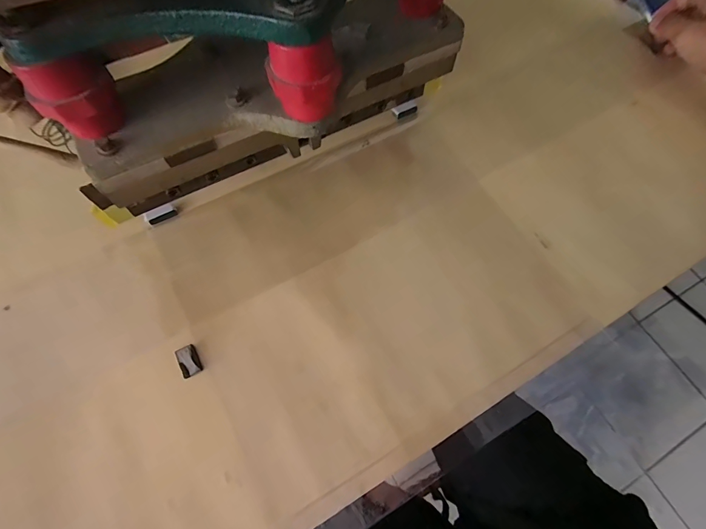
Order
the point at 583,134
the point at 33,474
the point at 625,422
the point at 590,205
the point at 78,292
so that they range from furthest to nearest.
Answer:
the point at 625,422 > the point at 583,134 > the point at 590,205 > the point at 78,292 > the point at 33,474

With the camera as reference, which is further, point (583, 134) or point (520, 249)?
point (583, 134)

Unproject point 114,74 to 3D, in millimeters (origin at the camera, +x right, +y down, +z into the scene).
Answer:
(-124, -99, 181)

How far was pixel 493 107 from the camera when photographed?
0.38 meters

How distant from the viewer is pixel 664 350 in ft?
3.82

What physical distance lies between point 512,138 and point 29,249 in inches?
18.32

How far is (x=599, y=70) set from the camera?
0.39 metres

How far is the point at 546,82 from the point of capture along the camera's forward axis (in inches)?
15.67

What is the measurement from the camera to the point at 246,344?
10.58 inches

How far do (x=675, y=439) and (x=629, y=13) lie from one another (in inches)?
48.68

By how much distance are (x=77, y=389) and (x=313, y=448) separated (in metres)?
0.18

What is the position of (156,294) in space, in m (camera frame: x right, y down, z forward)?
(-0.163, 0.025, 0.287)

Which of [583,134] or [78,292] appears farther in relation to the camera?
[583,134]

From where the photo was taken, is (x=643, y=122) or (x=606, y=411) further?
(x=606, y=411)

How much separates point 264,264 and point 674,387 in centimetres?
144.3

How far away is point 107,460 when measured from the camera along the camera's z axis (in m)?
0.24

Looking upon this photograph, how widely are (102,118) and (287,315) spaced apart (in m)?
0.17

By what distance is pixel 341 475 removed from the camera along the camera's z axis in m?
0.24

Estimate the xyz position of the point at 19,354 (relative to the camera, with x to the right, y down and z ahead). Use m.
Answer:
(-0.254, 0.069, 0.265)

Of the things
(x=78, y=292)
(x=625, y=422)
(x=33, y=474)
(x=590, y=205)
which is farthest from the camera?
(x=625, y=422)

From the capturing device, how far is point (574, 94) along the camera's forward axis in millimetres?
384

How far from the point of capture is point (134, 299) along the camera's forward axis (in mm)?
285

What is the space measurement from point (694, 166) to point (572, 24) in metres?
0.21
